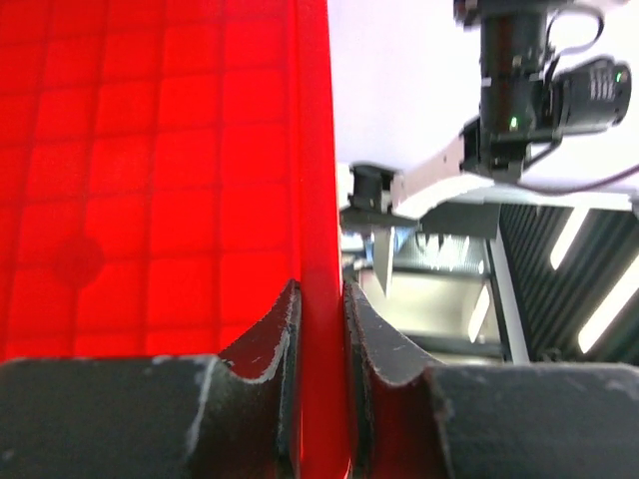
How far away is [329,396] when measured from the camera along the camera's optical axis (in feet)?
0.404

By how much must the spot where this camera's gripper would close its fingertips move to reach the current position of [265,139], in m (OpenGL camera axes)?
(-0.035, 0.076, -0.071)

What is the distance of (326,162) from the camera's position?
150 mm

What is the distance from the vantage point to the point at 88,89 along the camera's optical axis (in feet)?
0.776

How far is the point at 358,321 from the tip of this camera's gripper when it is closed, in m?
0.049

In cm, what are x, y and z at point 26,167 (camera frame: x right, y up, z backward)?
(-17.7, 4.3, -22.8)

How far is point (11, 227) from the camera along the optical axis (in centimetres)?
21.8

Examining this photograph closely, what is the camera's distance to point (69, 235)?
21.6 centimetres

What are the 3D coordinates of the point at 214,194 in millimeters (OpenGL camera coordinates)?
(-61, 25, -215)

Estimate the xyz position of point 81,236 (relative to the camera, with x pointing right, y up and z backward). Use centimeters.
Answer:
(-13.5, 0.2, -21.5)

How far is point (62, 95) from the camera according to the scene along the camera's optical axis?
23.8 cm

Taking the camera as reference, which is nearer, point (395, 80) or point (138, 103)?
point (138, 103)

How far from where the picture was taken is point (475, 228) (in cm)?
111.5

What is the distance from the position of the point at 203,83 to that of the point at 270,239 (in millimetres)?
106

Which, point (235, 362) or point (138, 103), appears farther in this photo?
point (138, 103)

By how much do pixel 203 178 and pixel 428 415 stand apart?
0.206 m

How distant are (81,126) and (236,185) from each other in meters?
0.106

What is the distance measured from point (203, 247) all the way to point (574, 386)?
0.195 m

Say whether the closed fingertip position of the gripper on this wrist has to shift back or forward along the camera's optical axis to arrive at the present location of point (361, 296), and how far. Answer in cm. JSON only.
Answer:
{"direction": "back", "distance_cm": 2.6}

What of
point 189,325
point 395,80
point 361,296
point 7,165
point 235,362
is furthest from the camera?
point 395,80

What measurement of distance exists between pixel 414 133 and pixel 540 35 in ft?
1.511

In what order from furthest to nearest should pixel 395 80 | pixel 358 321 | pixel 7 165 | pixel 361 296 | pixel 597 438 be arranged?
1. pixel 395 80
2. pixel 7 165
3. pixel 361 296
4. pixel 358 321
5. pixel 597 438

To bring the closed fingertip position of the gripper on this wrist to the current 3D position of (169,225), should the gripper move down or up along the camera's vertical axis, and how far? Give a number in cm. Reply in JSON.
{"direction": "up", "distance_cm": 2.7}

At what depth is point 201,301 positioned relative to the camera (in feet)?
0.660

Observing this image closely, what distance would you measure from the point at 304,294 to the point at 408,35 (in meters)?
0.668

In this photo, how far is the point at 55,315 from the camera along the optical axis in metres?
0.205
